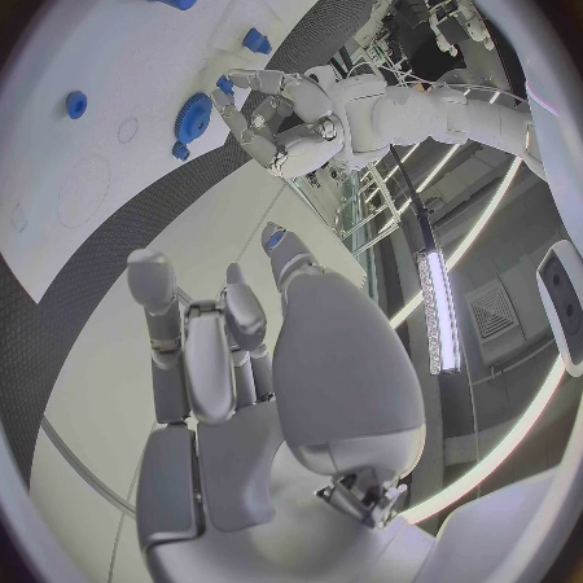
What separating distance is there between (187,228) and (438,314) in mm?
1300

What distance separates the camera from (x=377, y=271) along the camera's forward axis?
3.040 m

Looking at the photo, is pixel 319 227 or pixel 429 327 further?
pixel 319 227

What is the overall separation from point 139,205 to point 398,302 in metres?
3.137

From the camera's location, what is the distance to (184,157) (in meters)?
0.192

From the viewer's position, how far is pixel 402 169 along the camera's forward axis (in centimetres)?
58.0

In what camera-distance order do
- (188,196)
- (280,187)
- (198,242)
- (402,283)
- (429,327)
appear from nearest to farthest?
(188,196) < (429,327) < (198,242) < (280,187) < (402,283)

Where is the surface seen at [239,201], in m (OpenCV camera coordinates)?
(-0.350, -0.486, 1.085)

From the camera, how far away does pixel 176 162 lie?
210 millimetres

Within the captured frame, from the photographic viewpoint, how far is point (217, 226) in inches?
40.19

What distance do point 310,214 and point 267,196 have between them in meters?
0.354

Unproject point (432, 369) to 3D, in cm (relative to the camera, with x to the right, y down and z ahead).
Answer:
(50.2, 22.0, 48.0)

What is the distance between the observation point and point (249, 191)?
3.665 ft

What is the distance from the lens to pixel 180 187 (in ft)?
0.904

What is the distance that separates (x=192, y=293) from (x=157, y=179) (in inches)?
34.69

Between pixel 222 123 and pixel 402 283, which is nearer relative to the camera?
pixel 222 123

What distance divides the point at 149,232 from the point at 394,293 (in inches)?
125.13

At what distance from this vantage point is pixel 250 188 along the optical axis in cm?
112.1

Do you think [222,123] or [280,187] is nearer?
[222,123]

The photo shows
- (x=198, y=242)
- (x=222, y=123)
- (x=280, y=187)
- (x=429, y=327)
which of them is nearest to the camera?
(x=222, y=123)

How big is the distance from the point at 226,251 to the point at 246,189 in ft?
1.246

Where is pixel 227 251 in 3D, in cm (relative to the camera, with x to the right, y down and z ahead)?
(-41.0, -20.4, 106.3)

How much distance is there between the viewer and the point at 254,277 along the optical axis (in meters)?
1.163
